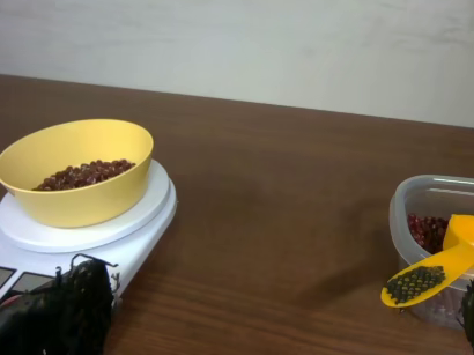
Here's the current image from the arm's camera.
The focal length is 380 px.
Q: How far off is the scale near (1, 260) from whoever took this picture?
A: Approx. 28.9 cm
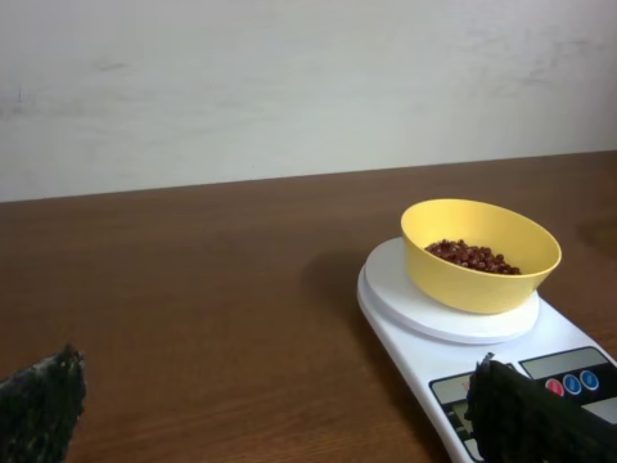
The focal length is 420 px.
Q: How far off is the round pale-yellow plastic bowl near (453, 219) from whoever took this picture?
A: Approx. 38.7 cm
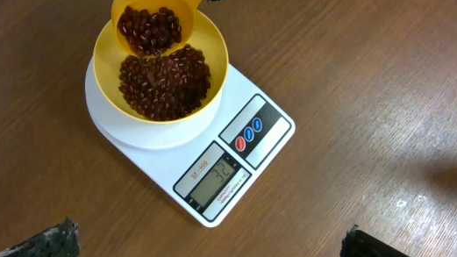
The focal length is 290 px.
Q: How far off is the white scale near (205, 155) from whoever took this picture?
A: Approx. 30.4 cm
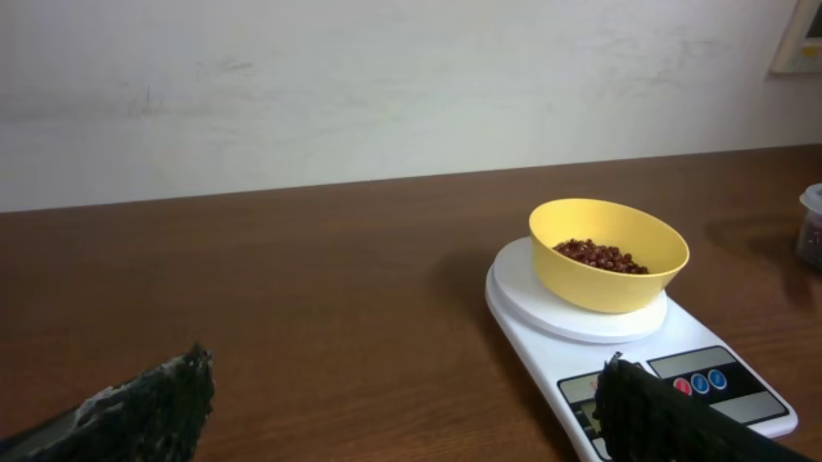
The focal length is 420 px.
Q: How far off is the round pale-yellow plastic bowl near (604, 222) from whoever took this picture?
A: Approx. 38.4 cm
